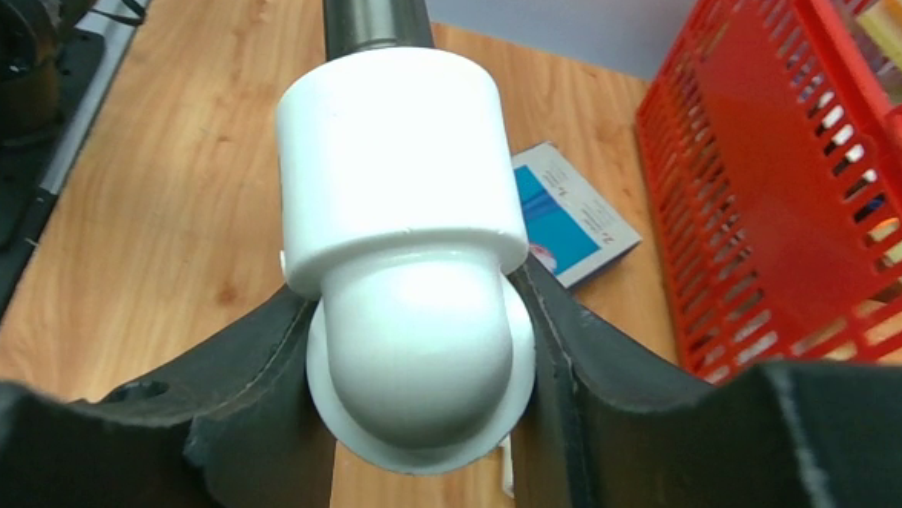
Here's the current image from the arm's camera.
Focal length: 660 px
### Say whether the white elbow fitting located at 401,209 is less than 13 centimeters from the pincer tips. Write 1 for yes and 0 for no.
1

